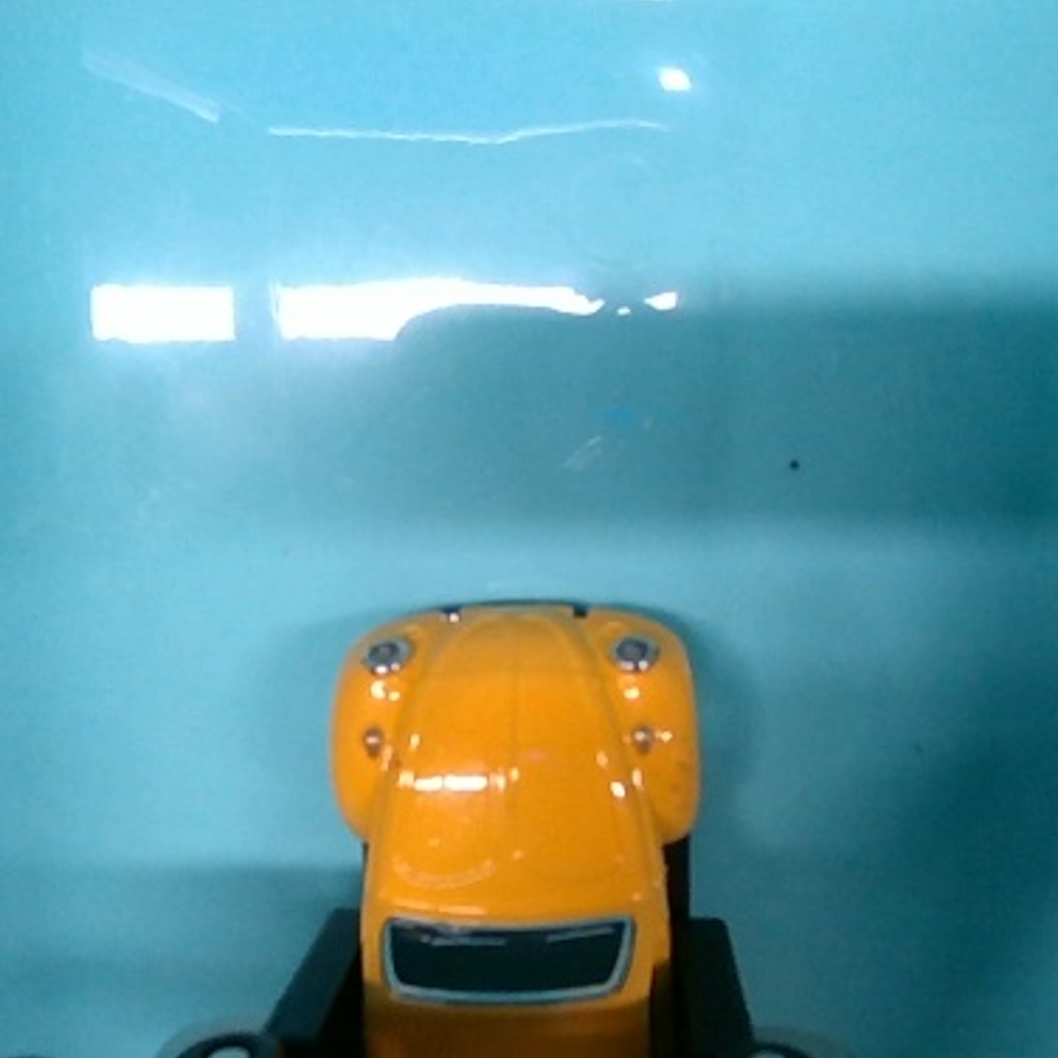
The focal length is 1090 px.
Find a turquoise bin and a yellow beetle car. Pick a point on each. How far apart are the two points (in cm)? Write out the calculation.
Turquoise bin: at (958, 310), depth ≈ 14.3 cm
Yellow beetle car: at (513, 744), depth ≈ 13.1 cm
Difference across the image ≈ 8.0 cm
Depth difference = 14.3 − 13.1 = 1.2 cm
Total distance = √(difference across the image² + depth difference²) = √(8.0² + 1.2²) = 8.1 cm
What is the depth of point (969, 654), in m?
0.15
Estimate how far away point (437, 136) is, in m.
0.14
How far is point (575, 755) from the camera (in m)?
0.13
